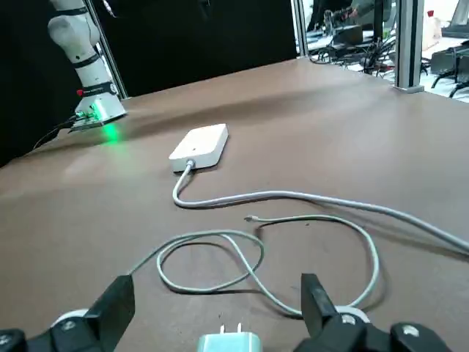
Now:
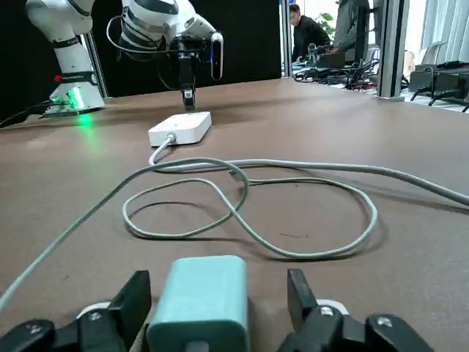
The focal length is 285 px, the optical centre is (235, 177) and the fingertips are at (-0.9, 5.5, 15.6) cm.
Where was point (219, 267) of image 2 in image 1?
[237, 345]
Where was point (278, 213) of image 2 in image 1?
[291, 260]
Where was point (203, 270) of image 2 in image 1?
[226, 348]
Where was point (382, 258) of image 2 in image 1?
[384, 315]
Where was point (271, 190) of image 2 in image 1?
[285, 229]
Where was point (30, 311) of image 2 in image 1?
out of view
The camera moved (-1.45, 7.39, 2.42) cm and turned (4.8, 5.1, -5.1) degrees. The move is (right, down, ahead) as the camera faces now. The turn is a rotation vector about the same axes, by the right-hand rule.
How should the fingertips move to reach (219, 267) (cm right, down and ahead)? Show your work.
Match in image 1: (237, 345)
Lens distortion: small
With the camera's turn undone = (237, 345) rotated by (-4.8, -5.1, 5.1) degrees = (194, 378)
Shift in y = 378 − 267 = 111 px
Pixels from centre = 378 − 177 = 201 px
Depth = (focal length × move down − pixels from centre × move ahead) ÷ shift = (285 × 7.39 − 201 × 2.42) ÷ 111 = (2106.15 − 486.42) ÷ 111 = 1619.73 ÷ 111 = 14.6 cm
Right of the camera = (x − centre x) × depth ÷ focal length = (219 − 235) × 14.6 ÷ 285 = -0.8 cm
Down from the camera = (y − centre y) × depth ÷ focal length = (267 − 177) × 14.6 ÷ 285 = 4.6 cm
Offset = (right, down, depth) − fingertips = (-0.8, 4.6, 14.6) − (-0.9, 5.5, 15.6) = (0.1, -0.9, -1.0) cm
Between the fingers? yes
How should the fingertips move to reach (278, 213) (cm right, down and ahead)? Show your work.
Match in image 1: (291, 260)
Lens distortion: small
With the camera's turn undone = (291, 260) rotated by (-4.8, -5.1, 5.1) degrees = (258, 289)
Shift in y = 289 − 213 = 76 px
Pixels from centre = 289 − 177 = 112 px
Depth = (focal length × move down − pixels from centre × move ahead) ÷ shift = (285 × 7.39 − 112 × 2.42) ÷ 76 = (2106.15 − 271.04) ÷ 76 = 1835.11 ÷ 76 = 24.1 cm
Right of the camera = (x − centre x) × depth ÷ focal length = (278 − 235) × 24.1 ÷ 285 = 3.6 cm
Down from the camera = (y − centre y) × depth ÷ focal length = (213 − 177) × 24.1 ÷ 285 = 3.0 cm
Offset = (right, down, depth) − fingertips = (3.6, 3.0, 24.1) − (-0.9, 5.5, 15.6) = (4.5, -2.5, 8.5) cm
Between the fingers? no
